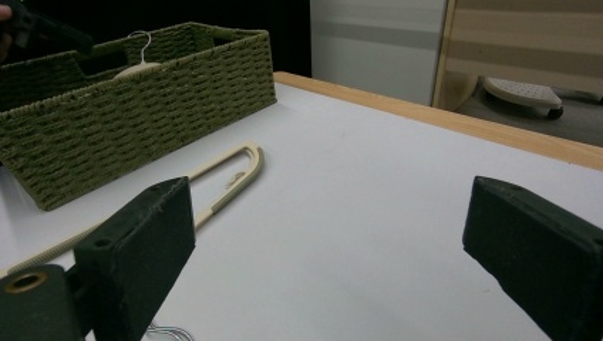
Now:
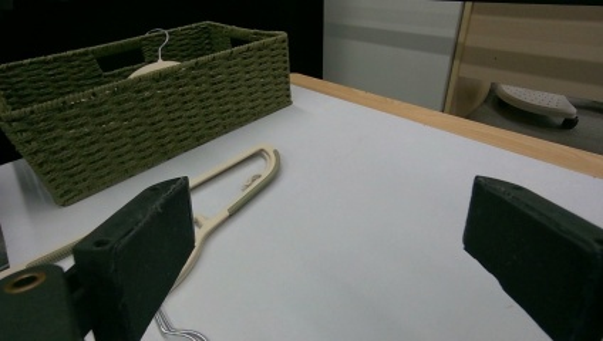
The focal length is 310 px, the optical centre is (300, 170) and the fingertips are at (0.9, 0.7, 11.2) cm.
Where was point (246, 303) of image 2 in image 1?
[231, 299]
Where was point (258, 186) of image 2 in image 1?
[241, 184]
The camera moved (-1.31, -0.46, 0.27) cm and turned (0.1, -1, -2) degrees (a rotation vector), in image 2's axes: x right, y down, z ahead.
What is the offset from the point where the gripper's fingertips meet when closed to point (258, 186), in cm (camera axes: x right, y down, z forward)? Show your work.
Match in image 1: (241, 184)
Lens distortion: small, but the shift is too small to rely on once the turn is undone
Depth ≈ 35.8 cm
Right of the camera = (x - centre x) · depth / focal length = (258 - 300) · 35.8 / 310 = -4.9 cm
Down from the camera = (y - centre y) · depth / focal length = (186 - 170) · 35.8 / 310 = 1.8 cm
From the fingertips = (right, down, depth) - fingertips = (-4.9, 1.8, 35.8) - (0.9, 0.7, 11.2) = (-5.8, 1.1, 24.6) cm
If I closed now, would that point be between the fingertips? no
